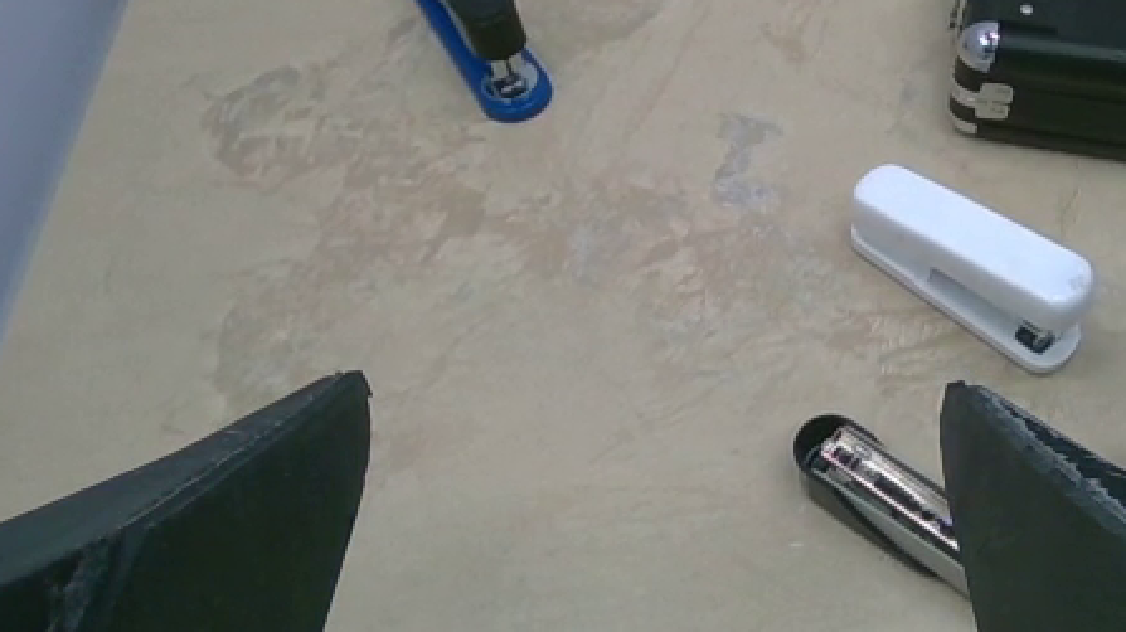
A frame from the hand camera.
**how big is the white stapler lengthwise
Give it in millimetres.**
around 101 millimetres

